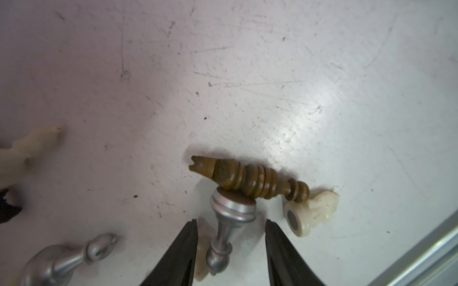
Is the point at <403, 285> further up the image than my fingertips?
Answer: No
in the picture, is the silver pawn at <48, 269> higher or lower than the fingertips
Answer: Lower
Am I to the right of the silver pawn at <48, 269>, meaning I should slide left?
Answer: Yes
